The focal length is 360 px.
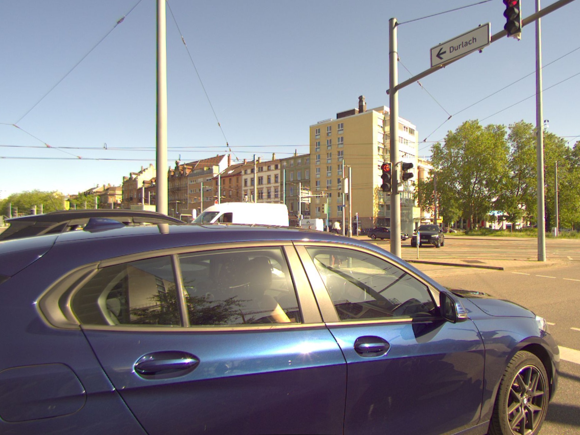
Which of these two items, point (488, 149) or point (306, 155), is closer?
point (488, 149)

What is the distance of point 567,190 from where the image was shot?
2397 inches

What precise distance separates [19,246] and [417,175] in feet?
231

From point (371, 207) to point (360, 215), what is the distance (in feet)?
9.06

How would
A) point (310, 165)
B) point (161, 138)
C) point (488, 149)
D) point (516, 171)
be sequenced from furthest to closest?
point (310, 165) → point (516, 171) → point (488, 149) → point (161, 138)

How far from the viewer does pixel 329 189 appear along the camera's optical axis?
7426 centimetres

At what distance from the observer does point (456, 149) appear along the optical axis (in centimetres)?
6552

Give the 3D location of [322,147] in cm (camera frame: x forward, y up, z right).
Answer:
(7562, 1419, 686)

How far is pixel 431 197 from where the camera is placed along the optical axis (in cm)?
6904

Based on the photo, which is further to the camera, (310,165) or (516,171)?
(310,165)

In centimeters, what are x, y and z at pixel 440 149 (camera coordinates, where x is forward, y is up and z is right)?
(6891, 1276, 2935)

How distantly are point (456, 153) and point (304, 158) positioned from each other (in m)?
30.9

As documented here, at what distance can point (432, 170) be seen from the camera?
61.7 m

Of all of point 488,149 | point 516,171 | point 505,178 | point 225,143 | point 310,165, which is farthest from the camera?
point 310,165

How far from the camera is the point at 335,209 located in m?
73.3

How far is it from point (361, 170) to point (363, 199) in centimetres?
539

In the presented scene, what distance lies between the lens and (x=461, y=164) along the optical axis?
62.6m

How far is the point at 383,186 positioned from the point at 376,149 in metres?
61.3

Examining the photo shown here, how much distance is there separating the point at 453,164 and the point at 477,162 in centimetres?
648

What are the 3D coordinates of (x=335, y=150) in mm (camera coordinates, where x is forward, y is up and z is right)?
(73518, 13309, 9449)

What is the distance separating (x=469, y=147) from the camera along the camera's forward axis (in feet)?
187

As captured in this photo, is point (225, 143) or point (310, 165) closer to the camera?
point (225, 143)

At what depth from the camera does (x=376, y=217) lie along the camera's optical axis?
69.1 meters
